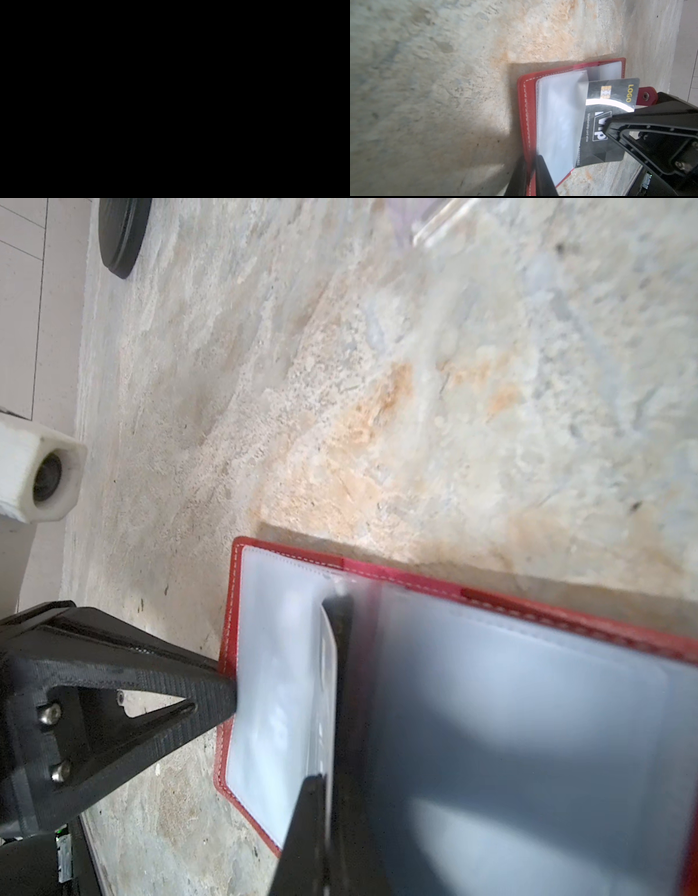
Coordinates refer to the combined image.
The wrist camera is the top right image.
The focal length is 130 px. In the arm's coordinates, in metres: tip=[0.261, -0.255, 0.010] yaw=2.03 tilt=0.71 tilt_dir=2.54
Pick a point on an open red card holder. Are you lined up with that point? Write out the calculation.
Open red card holder: at (527, 114)
Where the gripper would land, going straight down: (526, 160)
Offset right in the picture ≈ -0.003 m
Offset up in the picture ≈ 0.035 m
Picture right, in the arm's axes = (cos(yaw), sin(yaw)) = (cos(2.03), sin(2.03)) = (-0.443, 0.896)
Picture up, in the arm's axes = (-sin(yaw), cos(yaw)) = (-0.896, -0.443)
Move = offset right · picture right + offset up · picture up = -0.003 · (-0.443, 0.896) + 0.035 · (-0.896, -0.443) = (-0.030, -0.018) m
Target = tip + move = (0.261, -0.255) + (-0.030, -0.018) = (0.231, -0.273) m
Distance to move = √((-0.030)² + (-0.018)²) = 0.035 m
Lined up (within 0.02 m)? 0.035 ≥ 0.02, so no
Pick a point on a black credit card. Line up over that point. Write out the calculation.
Black credit card: at (612, 92)
Where the gripper would land, going straight down: (526, 160)
Offset right in the picture ≈ 0.077 m
Offset up in the picture ≈ 0.042 m
Picture right, in the arm's axes = (cos(yaw), sin(yaw)) = (cos(2.03), sin(2.03)) = (-0.443, 0.896)
Picture up, in the arm's axes = (-sin(yaw), cos(yaw)) = (-0.896, -0.443)
Move = offset right · picture right + offset up · picture up = 0.077 · (-0.443, 0.896) + 0.042 · (-0.896, -0.443) = (-0.072, 0.050) m
Target = tip + move = (0.261, -0.255) + (-0.072, 0.050) = (0.189, -0.205) m
Distance to move = √((-0.072)² + 0.050²) = 0.088 m
Lined up already (within 0.02 m)? 0.088 ≥ 0.02, so no
